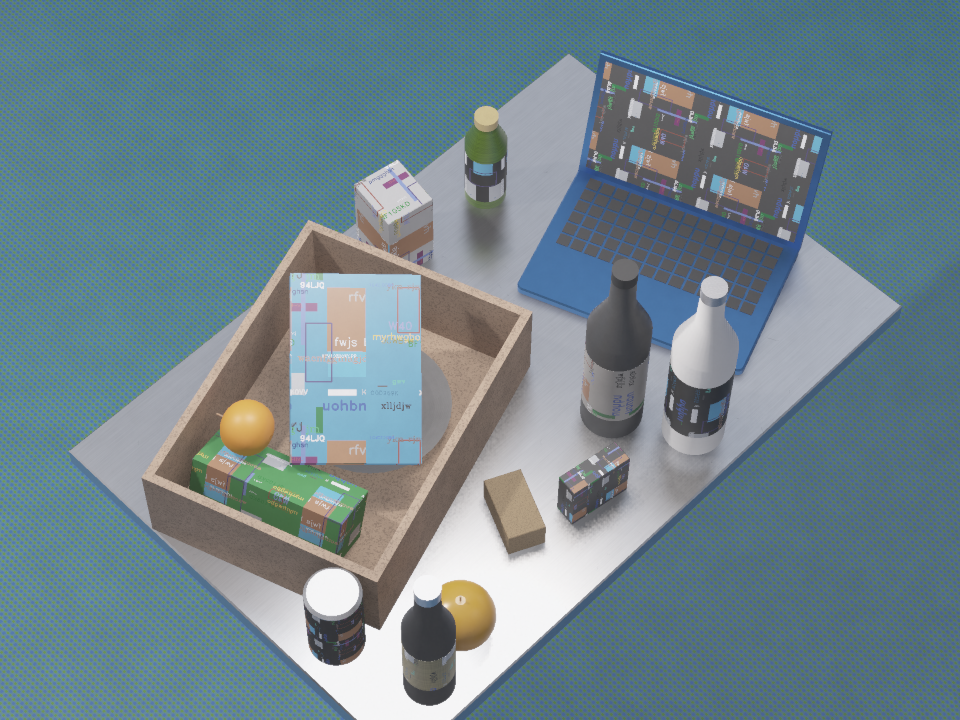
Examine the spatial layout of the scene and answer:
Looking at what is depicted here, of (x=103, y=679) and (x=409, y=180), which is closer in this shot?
(x=409, y=180)

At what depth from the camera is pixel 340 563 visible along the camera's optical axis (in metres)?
2.756

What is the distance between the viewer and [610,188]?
3169 millimetres

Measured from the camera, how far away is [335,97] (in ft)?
14.168

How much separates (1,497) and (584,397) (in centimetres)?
129.0

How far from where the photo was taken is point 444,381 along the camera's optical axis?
2997mm

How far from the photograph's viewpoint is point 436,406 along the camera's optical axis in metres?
2.987

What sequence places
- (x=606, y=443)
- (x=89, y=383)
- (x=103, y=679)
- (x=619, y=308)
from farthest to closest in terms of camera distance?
(x=89, y=383)
(x=103, y=679)
(x=606, y=443)
(x=619, y=308)

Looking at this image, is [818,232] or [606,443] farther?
[818,232]

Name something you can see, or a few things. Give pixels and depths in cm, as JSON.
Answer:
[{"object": "box", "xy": [282, 494], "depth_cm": 283.4}]

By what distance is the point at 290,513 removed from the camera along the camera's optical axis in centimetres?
283.7

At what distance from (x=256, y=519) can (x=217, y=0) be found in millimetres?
1855

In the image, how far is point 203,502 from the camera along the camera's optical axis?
110.10 inches

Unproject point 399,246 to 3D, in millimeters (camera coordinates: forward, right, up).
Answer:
(3053, -99, 139)

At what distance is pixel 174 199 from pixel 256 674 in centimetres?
89.8

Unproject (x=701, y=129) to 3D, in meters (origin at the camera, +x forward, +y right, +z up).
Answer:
(3.069, 0.273, 0.284)

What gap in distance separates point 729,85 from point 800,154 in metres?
1.328

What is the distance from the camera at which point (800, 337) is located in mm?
3065
